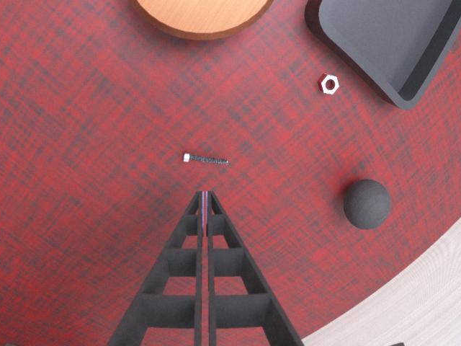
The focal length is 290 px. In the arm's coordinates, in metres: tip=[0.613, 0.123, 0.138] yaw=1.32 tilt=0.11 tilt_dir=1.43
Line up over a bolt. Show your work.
Bolt: at (202, 158)
Spot straight below the gripper: (197, 159)
Gap right in the picture ~ 0.003 m
Gap up in the picture ~ 0.003 m
Picture right, in the arm's axes = (cos(yaw), sin(yaw)) = (cos(1.32), sin(1.32)) = (0.248, 0.969)
Picture up, in the arm's axes = (-sin(yaw), cos(yaw)) = (-0.969, 0.248)
Move = gap right * picture right + gap up * picture up = 0.003 * (0.248, 0.969) + 0.003 * (-0.969, 0.248) = (-0.002, 0.004) m
Target = tip + move = (0.613, 0.123) + (-0.002, 0.004) = (0.611, 0.127) m
Length of the move = sqrt((-0.002)**2 + 0.004**2) = 0.004 m
Lined up to begin with (within 0.02 m)? 0.004 < 0.02, so yes
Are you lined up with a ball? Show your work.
Ball: at (366, 204)
Spot straight below the gripper: (197, 159)
Gap right in the picture ~ 0.129 m
Gap up in the picture ~ -0.028 m
Picture right, in the arm's axes = (cos(yaw), sin(yaw)) = (cos(1.32), sin(1.32)) = (0.248, 0.969)
Picture up, in the arm's axes = (-sin(yaw), cos(yaw)) = (-0.969, 0.248)
Move = gap right * picture right + gap up * picture up = 0.129 * (0.248, 0.969) + (-0.028) * (-0.969, 0.248) = (0.059, 0.118) m
Target = tip + move = (0.613, 0.123) + (0.059, 0.118) = (0.672, 0.241) m
Length of the move = sqrt(0.059**2 + 0.118**2) = 0.132 m
Lined up (within 0.02 m)? 0.132 >= 0.02, so no
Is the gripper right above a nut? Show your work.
Nut: at (332, 85)
Spot straight below the gripper: (197, 159)
Gap right in the picture ~ 0.096 m
Gap up in the picture ~ 0.056 m
Picture right, in the arm's axes = (cos(yaw), sin(yaw)) = (cos(1.32), sin(1.32)) = (0.248, 0.969)
Picture up, in the arm's axes = (-sin(yaw), cos(yaw)) = (-0.969, 0.248)
Move = gap right * picture right + gap up * picture up = 0.096 * (0.248, 0.969) + 0.056 * (-0.969, 0.248) = (-0.030, 0.107) m
Target = tip + move = (0.613, 0.123) + (-0.030, 0.107) = (0.583, 0.230) m
Length of the move = sqrt((-0.030)**2 + 0.107**2) = 0.111 m
Lined up (within 0.02 m)? 0.111 >= 0.02, so no
